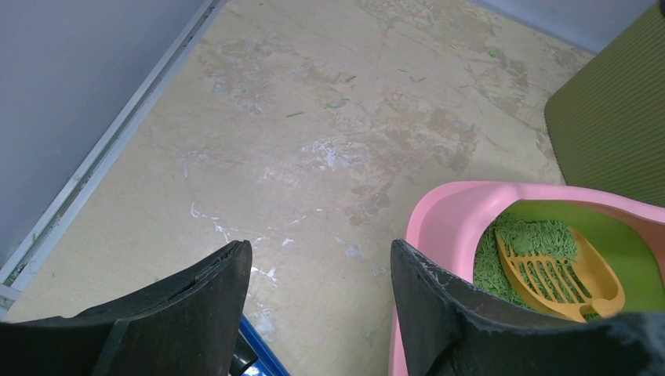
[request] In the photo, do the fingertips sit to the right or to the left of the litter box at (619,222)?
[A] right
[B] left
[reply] B
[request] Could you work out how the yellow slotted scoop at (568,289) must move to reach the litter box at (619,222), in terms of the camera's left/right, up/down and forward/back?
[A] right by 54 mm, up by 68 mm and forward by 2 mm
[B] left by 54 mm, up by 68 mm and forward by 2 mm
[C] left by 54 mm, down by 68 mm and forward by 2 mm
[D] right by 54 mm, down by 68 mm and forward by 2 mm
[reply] A
